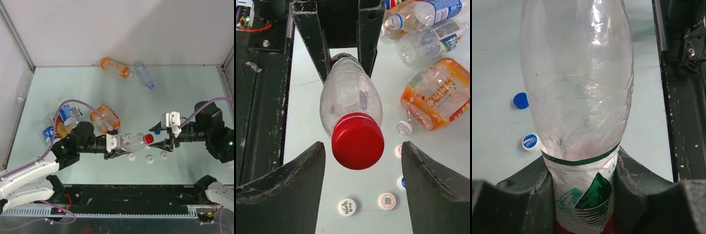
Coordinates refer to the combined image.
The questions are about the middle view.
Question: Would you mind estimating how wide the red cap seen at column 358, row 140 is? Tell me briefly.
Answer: It's about 3 centimetres across.

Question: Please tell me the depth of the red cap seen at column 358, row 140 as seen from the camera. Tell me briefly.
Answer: Somewhere near 13 centimetres.

